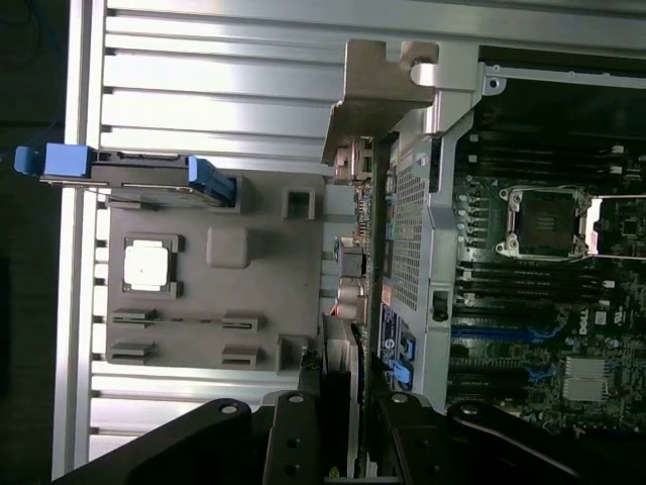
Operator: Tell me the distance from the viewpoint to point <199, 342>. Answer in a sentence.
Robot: The estimated depth of point <199, 342> from the camera is 41.2 cm.
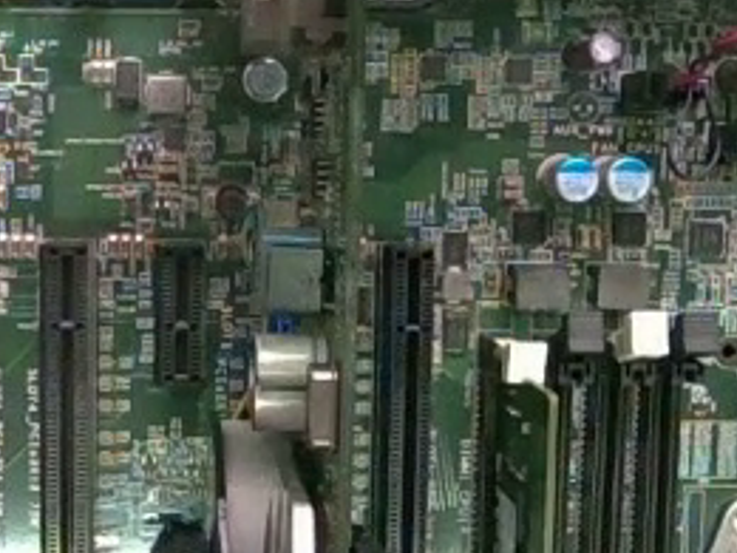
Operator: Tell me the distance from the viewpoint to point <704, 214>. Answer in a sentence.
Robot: The estimated depth of point <704, 214> from the camera is 21.8 cm.
